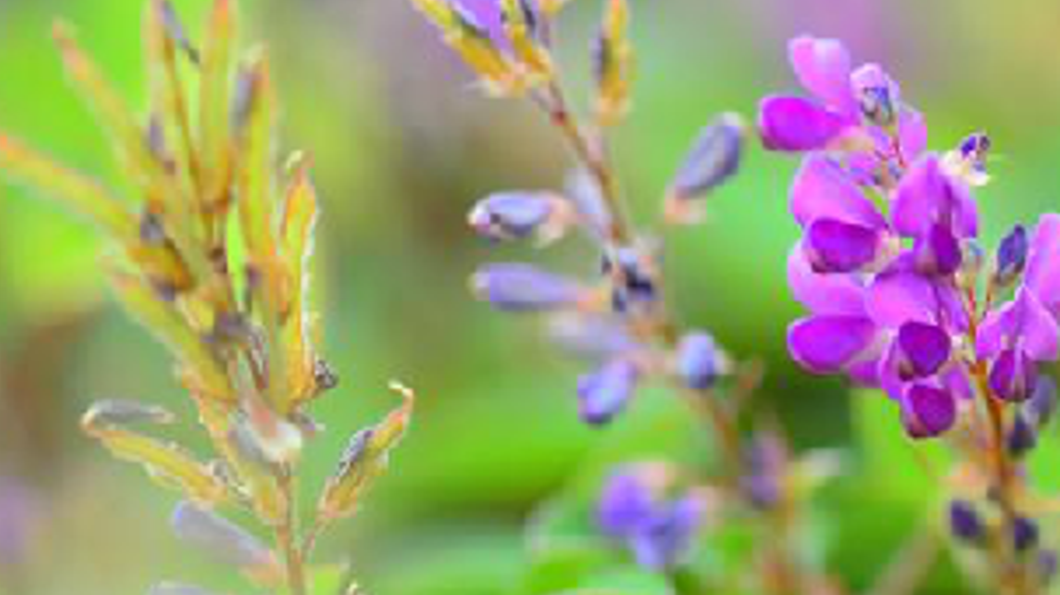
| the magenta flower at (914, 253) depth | 7.7in |
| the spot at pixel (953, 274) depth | 7.7in |
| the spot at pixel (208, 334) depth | 7.6in |
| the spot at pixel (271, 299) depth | 7.6in |
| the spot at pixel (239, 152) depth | 7.4in |
